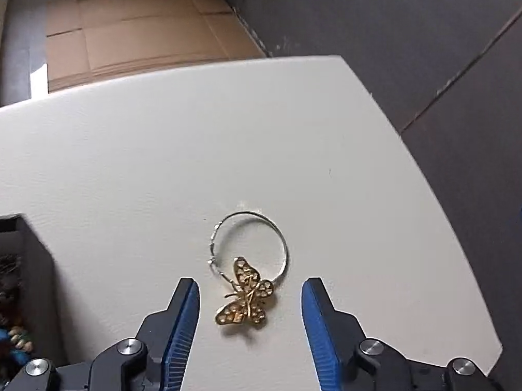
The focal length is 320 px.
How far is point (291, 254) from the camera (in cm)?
20.5
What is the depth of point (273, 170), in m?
0.229
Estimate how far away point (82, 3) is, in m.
0.868
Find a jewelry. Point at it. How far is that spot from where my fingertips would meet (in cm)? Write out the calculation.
Where the fingertips would meet: at (247, 286), depth ≈ 13.1 cm
Jewelry: at (252, 291), depth ≈ 18.3 cm
Ahead = object depth − fingertip depth = 18.3 − 13.1 = 5.2 cm
Right of the fingertips ≈ 0.3 cm
Down from the fingertips ≈ 1.7 cm
Straight-line distance = √(ahead² + right² + down²) = √(5.2² + 0.3² + 1.7²) = 5.5 cm
